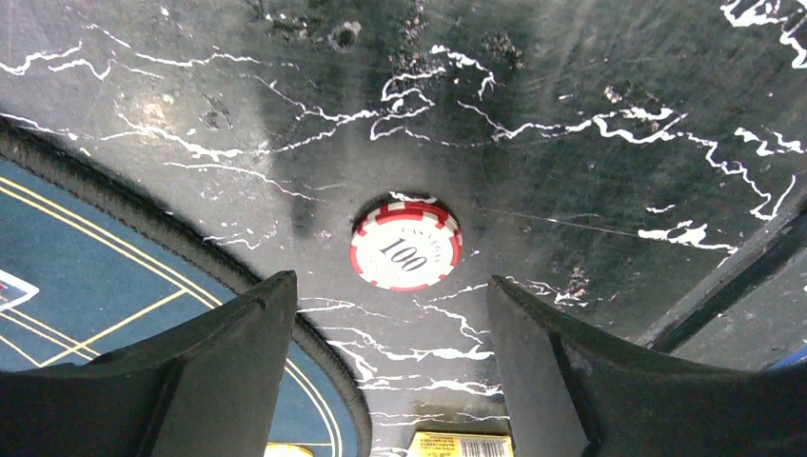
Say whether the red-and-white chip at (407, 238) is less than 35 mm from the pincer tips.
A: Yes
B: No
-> A: Yes
